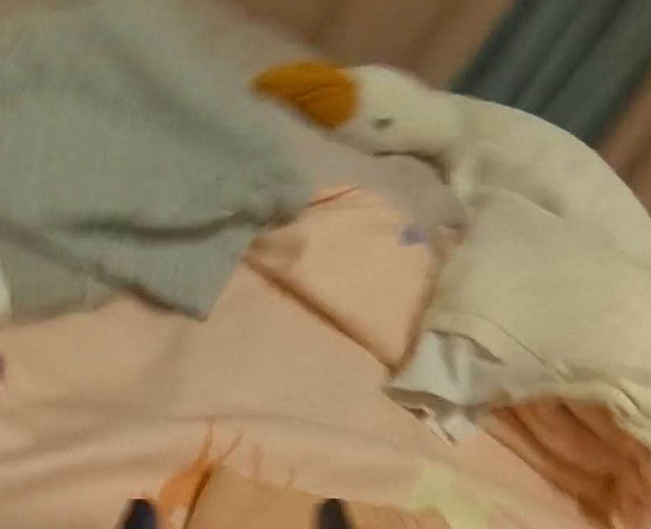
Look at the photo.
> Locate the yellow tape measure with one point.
can't see any yellow tape measure
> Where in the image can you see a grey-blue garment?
88,176
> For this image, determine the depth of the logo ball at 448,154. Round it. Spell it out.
not in the image
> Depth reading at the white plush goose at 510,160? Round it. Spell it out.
sixty-six centimetres
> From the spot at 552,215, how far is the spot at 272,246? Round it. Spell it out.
twenty-nine centimetres
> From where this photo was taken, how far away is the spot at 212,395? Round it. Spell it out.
twenty-three centimetres
